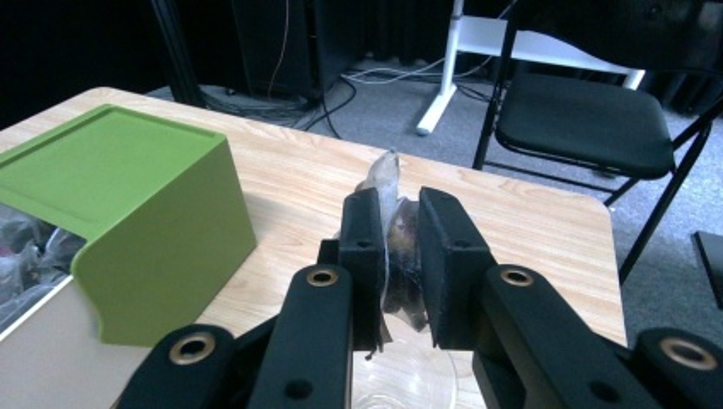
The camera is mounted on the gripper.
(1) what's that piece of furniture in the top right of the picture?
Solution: it's a black chair with a metal frame.
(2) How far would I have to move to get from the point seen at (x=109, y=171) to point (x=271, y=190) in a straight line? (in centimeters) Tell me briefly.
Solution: Straight-line distance, the point seen at (x=109, y=171) to point (x=271, y=190): 18.9 cm.
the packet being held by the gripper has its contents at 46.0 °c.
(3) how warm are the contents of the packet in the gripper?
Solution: they're at 46.0 °c.
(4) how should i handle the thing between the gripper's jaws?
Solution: hold it gently but securely, since the thin clear wrapping could tear or slip.
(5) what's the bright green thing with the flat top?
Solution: a box with an open front
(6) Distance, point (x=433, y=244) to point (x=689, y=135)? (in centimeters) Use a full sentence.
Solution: Point (x=433, y=244) and point (x=689, y=135) are 102.0 cm apart.
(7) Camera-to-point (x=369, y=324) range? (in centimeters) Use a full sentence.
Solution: Point (x=369, y=324) appears at a camera distance of 8.1 cm.
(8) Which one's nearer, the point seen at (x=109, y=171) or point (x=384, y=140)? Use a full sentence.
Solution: From the camera's viewpoint, the closer of the point seen at (x=109, y=171) and point (x=384, y=140) is the point seen at (x=109, y=171).
